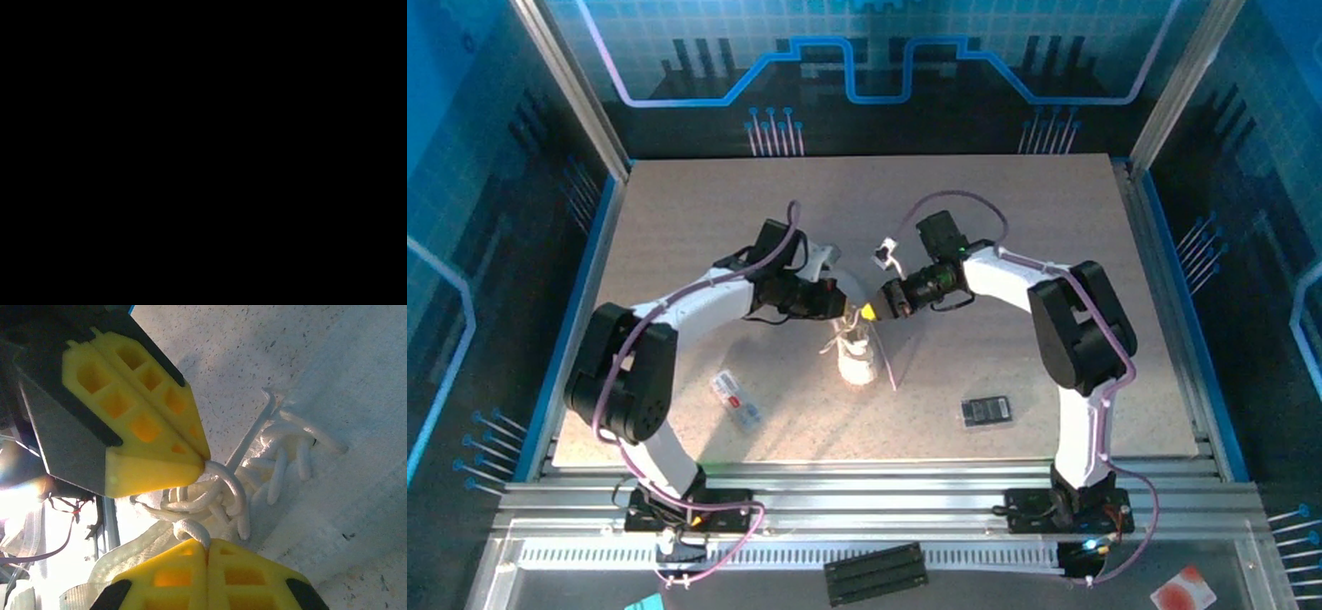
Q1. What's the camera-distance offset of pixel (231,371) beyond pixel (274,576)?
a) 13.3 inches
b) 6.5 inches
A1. b

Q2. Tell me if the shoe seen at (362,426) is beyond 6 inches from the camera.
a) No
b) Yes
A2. a

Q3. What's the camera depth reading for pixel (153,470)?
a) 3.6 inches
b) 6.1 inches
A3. a

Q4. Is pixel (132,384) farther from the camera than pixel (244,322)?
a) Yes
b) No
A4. b

